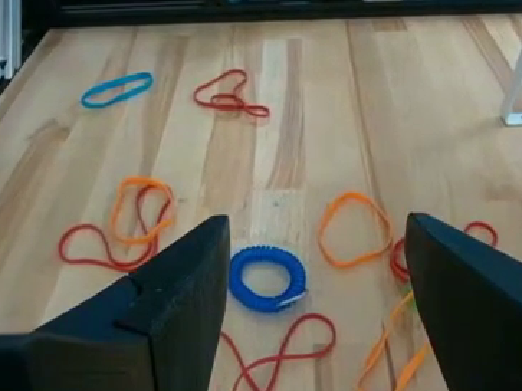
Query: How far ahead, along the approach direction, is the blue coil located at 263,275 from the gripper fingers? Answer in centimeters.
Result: 17.8 cm
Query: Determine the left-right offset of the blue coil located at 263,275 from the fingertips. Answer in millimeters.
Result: 24 mm left
